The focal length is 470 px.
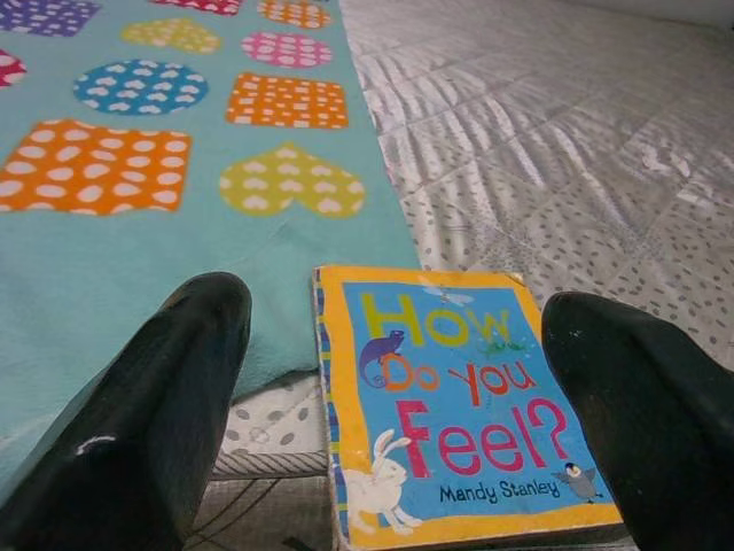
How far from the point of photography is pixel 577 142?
58.8cm

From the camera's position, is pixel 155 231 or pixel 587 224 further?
pixel 587 224

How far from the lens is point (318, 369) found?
0.268 m

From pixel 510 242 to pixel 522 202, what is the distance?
0.232 feet

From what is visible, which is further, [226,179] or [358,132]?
[358,132]

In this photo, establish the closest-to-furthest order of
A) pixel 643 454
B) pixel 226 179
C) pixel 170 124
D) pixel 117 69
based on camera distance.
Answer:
pixel 643 454 < pixel 226 179 < pixel 170 124 < pixel 117 69

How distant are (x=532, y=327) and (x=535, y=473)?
4.30 inches

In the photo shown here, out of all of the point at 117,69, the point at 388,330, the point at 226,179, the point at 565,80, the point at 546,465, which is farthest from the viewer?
the point at 565,80

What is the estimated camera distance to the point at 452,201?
17.14 inches

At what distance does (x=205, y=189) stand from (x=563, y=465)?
1.045 ft

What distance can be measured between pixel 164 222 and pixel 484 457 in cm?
26.5

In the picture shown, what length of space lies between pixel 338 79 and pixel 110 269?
1.341 feet

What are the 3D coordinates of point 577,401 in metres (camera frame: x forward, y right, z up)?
(0.090, 0.039, -0.024)

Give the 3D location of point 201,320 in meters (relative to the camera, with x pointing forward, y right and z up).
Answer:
(0.077, -0.028, -0.007)

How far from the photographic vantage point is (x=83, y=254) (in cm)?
30.1

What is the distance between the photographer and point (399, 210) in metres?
0.404

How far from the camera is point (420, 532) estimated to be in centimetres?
20.6

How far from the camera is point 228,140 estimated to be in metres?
0.441

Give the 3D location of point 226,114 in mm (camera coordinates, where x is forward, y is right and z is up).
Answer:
(479, -151, 166)

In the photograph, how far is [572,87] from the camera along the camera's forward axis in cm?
74.4

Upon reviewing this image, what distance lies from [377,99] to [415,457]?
1.503 feet

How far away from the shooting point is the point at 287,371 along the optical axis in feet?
0.847

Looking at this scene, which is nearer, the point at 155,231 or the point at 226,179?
the point at 155,231
